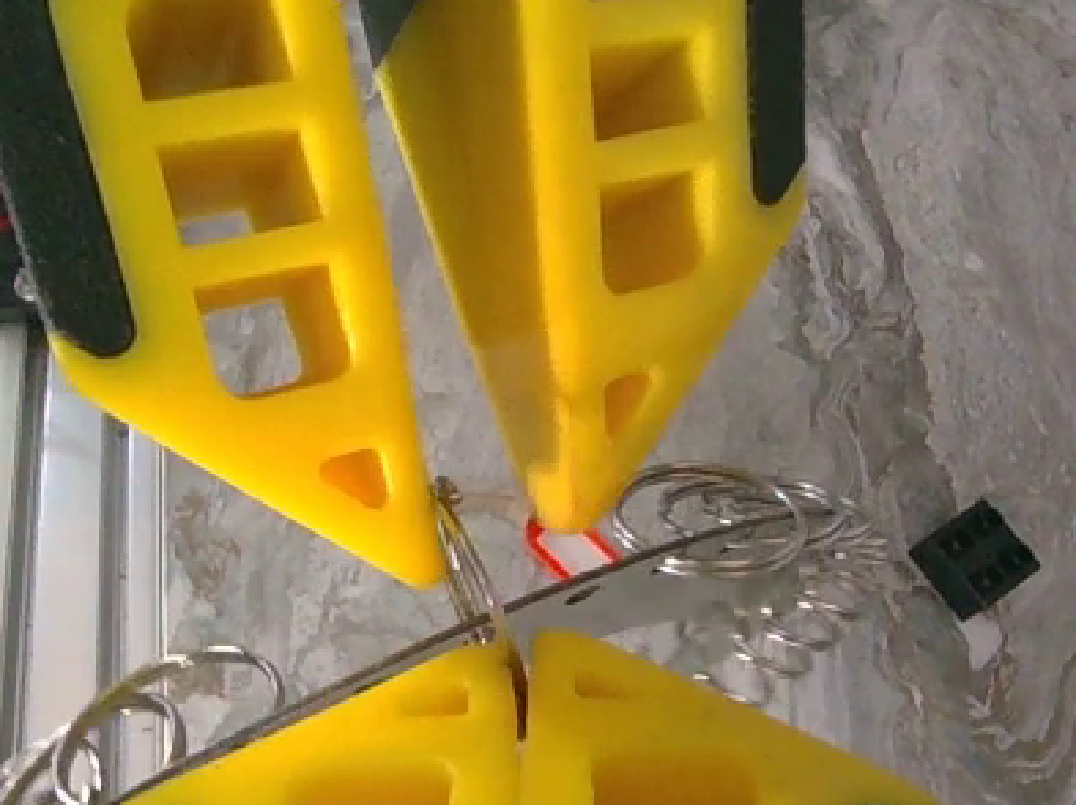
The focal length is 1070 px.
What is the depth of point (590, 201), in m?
0.090
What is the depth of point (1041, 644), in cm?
39.8
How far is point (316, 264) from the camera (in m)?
0.083
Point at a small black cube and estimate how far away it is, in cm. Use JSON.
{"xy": [970, 559], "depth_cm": 39.4}
